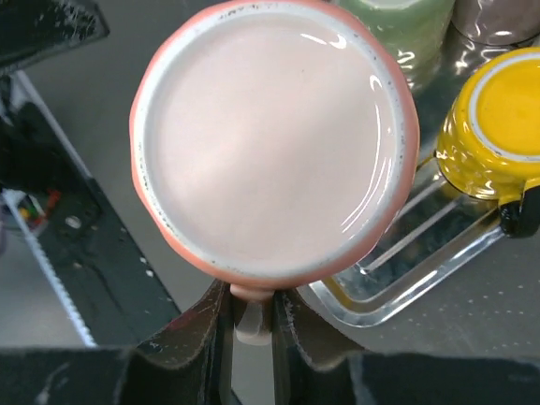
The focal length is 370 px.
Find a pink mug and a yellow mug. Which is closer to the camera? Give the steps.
Pink mug: pixel (274, 140), depth ≈ 9.0 cm
Yellow mug: pixel (508, 122), depth ≈ 22.8 cm
Depths: 9.0 < 22.8
Closer: pink mug
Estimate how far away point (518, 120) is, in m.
0.226
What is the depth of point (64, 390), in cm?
3.1
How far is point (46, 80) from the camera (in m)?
0.480
